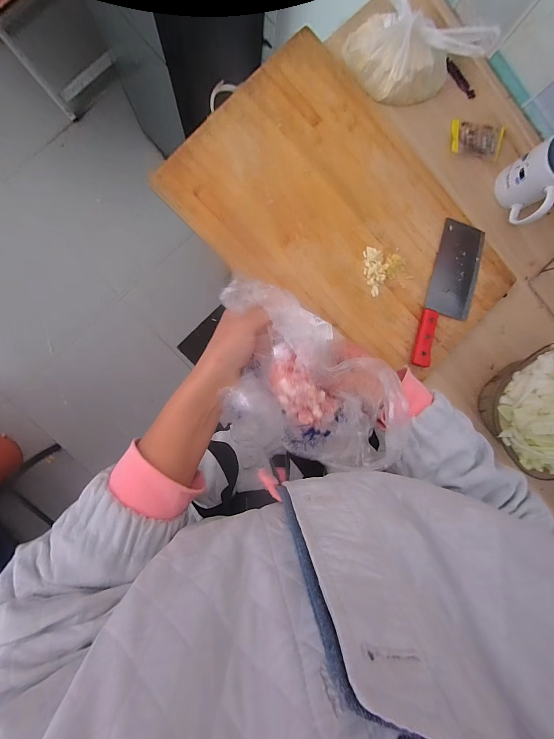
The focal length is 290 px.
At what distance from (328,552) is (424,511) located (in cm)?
8.9

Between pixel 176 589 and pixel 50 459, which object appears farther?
pixel 50 459

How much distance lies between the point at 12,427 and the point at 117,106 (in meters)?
1.29

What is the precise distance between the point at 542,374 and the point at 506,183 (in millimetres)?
335

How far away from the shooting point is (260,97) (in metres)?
0.45

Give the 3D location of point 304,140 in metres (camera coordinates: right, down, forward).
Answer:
(0.044, -0.368, 0.467)

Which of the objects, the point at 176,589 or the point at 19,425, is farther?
the point at 19,425

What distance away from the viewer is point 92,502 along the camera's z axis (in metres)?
0.23

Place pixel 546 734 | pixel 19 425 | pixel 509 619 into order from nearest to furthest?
pixel 546 734
pixel 509 619
pixel 19 425

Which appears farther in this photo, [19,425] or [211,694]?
[19,425]

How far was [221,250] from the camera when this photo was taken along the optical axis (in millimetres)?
462

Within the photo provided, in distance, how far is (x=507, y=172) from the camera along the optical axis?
497 mm

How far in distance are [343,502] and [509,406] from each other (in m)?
0.43

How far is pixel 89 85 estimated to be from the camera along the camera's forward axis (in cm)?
105.8

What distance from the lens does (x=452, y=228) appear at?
507 millimetres

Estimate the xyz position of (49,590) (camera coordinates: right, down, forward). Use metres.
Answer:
(-0.162, 0.157, 0.206)

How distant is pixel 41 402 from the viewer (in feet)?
3.68

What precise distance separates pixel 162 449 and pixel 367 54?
653 millimetres

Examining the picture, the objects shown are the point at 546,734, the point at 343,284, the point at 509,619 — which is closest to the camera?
the point at 546,734

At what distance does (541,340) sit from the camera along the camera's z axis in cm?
55.6

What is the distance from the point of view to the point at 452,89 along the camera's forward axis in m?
0.51

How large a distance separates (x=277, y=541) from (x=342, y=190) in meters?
0.52

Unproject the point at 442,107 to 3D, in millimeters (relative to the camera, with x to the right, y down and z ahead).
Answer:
(296, -470, 520)
